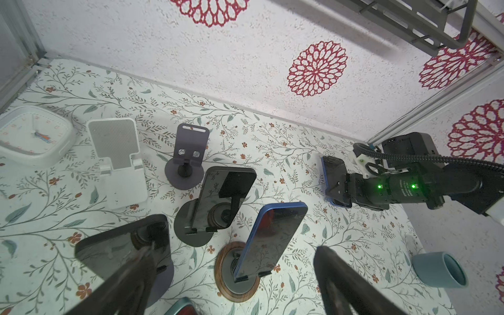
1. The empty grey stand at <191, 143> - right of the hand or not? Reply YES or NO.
NO
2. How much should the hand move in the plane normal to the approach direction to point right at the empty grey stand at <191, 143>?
left: 9.1 cm, down: 4.3 cm
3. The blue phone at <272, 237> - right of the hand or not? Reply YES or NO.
YES
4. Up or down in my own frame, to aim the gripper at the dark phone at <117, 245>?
down
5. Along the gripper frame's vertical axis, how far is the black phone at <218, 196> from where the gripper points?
down: 7.2 cm
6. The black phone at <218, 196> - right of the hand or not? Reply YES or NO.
NO
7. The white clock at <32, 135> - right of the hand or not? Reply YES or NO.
NO
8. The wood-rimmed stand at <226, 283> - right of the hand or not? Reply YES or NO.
NO
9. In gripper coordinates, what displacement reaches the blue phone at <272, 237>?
right: 4.4 cm, down: 11.0 cm, forward: 10.3 cm
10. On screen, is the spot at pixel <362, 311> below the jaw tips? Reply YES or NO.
YES
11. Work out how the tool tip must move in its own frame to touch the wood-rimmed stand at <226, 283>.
left: 2.3 cm, down: 23.8 cm, forward: 11.8 cm
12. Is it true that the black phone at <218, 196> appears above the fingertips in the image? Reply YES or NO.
YES
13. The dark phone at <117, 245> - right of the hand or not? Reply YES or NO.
NO
